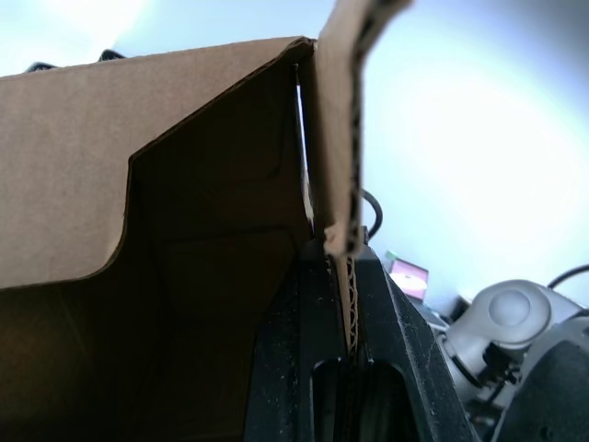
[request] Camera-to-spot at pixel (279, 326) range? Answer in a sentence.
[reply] I'd say 6.6 centimeters.
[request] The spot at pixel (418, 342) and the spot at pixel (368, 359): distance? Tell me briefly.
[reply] About 1.1 centimeters apart.
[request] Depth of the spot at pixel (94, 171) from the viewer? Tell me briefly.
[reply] 6.2 centimeters from the camera.
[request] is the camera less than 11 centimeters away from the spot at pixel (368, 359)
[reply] Yes.
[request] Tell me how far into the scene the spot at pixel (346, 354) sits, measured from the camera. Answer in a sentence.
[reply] The spot at pixel (346, 354) sits about 6.1 centimeters away.
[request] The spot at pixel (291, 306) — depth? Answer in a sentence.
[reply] It's about 7.0 centimeters away.
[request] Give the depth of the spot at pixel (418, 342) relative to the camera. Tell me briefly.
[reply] Close to 6.4 centimeters.
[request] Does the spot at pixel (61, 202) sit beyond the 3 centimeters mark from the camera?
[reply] Yes.
